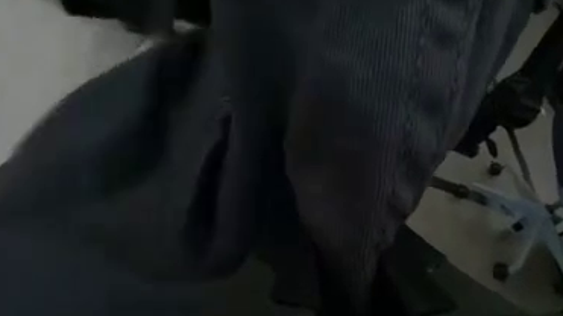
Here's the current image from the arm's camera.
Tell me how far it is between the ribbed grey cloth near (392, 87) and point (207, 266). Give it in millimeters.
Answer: ~61mm.
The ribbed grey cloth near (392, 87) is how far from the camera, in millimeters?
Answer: ~80mm.
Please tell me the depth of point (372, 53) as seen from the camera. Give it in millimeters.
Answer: ~81mm.
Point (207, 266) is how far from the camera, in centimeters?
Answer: ~11.5cm.
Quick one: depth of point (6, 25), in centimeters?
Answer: ~58.2cm.
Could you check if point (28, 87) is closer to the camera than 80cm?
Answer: Yes.
